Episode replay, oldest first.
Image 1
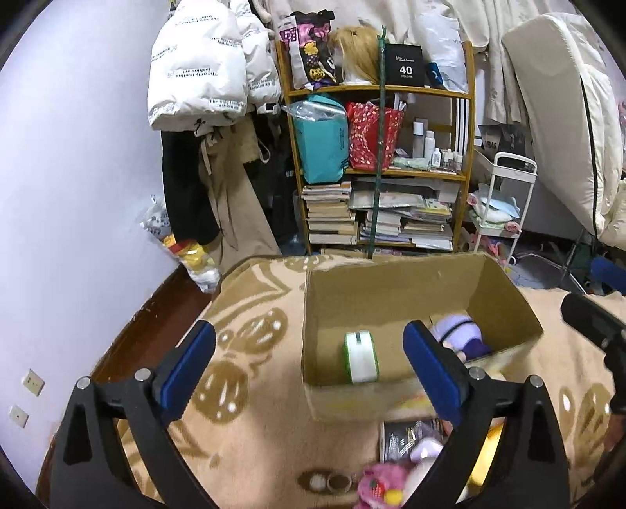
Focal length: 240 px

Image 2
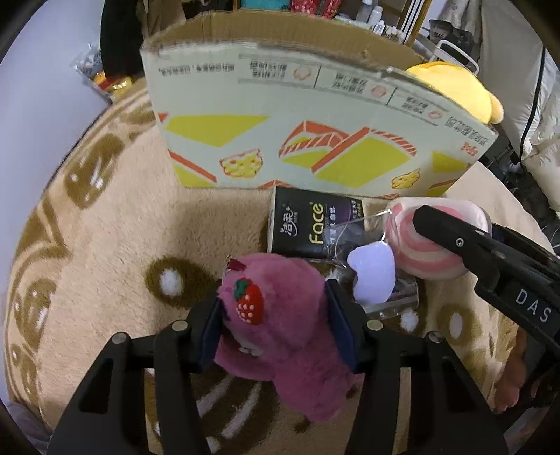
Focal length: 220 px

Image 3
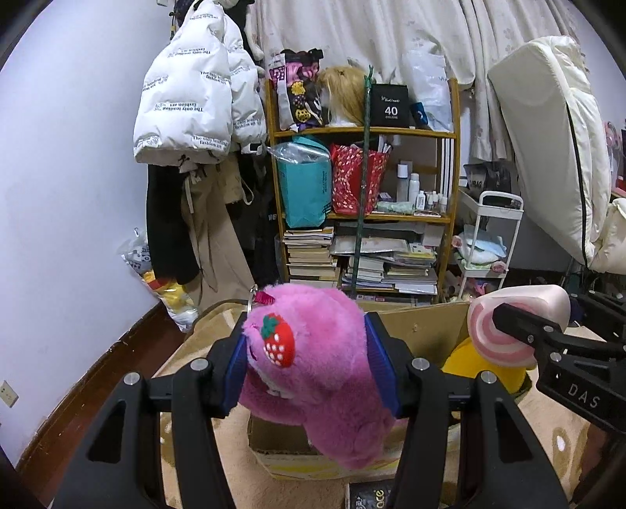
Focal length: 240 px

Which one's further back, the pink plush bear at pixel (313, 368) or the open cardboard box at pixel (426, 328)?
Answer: Farther: the open cardboard box
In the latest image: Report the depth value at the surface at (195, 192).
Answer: It's about 0.774 m away.
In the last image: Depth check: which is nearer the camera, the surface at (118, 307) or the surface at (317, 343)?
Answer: The surface at (317, 343) is nearer.
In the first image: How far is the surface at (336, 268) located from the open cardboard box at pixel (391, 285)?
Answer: Straight line: 0.074 m.
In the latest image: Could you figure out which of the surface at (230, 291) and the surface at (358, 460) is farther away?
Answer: Looks like the surface at (230, 291).
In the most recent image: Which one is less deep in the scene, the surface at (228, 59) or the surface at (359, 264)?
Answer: Pretty sure it's the surface at (228, 59).
